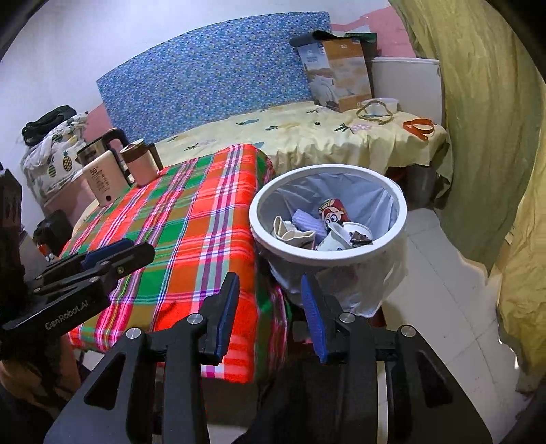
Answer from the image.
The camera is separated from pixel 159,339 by 0.068 metres.
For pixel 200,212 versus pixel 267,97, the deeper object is pixel 267,97.
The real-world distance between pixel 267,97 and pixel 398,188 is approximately 1.474 metres.
